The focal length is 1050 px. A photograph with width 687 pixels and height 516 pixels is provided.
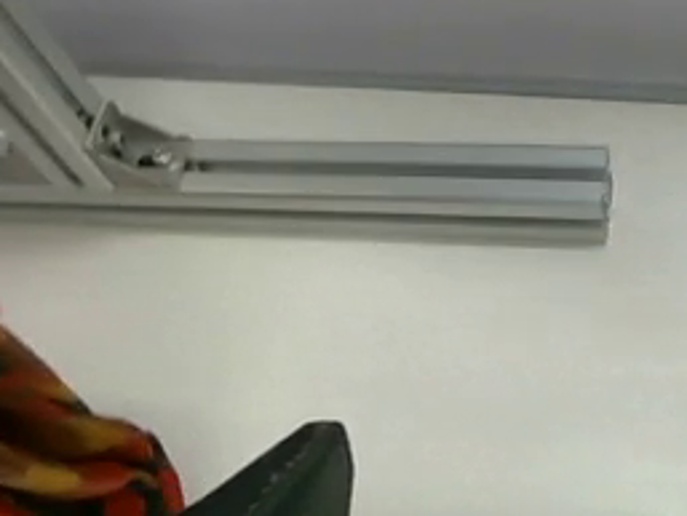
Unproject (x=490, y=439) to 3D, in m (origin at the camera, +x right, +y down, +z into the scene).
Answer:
(0.076, 0.094, 0.531)

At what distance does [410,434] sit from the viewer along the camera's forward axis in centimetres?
54.5

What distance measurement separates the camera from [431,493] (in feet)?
1.724

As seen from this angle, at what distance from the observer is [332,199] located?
1.983 feet

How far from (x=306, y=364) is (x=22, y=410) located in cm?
22.7

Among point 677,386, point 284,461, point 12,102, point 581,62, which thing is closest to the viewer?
point 284,461

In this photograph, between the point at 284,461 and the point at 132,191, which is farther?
the point at 132,191

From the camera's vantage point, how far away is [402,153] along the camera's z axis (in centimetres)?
60.2

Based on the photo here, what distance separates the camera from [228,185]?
62.3 centimetres

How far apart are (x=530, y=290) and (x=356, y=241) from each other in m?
0.110

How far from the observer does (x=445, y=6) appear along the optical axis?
0.658 meters

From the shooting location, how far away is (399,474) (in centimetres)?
53.6

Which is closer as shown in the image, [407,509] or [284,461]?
[284,461]

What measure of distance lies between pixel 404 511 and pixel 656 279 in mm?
183

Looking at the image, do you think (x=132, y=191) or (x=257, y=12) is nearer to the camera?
(x=132, y=191)

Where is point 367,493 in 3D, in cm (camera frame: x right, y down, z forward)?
(1.3, 12.1, 53.6)

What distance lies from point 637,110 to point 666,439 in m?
0.212

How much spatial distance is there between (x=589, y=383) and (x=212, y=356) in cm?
21.3

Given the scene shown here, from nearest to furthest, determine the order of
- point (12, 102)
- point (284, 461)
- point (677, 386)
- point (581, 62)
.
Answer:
point (284, 461)
point (677, 386)
point (12, 102)
point (581, 62)

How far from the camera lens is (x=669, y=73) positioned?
2.138ft

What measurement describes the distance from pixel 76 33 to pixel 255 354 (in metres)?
0.313

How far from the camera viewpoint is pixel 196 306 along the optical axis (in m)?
0.627

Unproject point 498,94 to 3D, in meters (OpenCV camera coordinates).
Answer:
(0.097, -0.101, 0.649)
